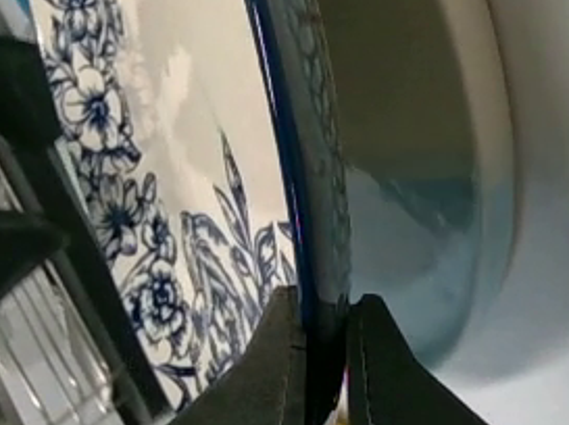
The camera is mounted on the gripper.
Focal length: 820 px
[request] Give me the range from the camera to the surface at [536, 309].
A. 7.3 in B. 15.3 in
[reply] A
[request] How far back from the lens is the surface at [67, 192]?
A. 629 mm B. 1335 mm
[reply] A
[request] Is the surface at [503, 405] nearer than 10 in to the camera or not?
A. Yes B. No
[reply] A
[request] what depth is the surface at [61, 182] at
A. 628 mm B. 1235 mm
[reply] A
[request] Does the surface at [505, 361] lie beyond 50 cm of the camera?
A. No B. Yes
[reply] A
